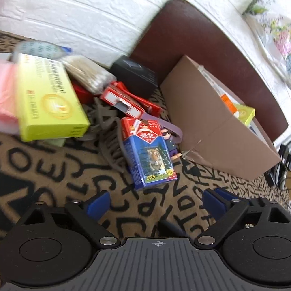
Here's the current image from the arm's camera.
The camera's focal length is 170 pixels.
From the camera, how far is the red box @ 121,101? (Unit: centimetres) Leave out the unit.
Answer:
20.7
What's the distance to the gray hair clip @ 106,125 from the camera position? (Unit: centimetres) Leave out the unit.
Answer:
17.9
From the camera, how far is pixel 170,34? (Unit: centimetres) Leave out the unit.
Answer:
34.6
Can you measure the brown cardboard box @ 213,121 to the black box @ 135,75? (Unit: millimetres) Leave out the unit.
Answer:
166
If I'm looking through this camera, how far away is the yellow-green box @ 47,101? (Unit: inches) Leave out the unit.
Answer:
5.3
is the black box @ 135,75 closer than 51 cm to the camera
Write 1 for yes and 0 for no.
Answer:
1
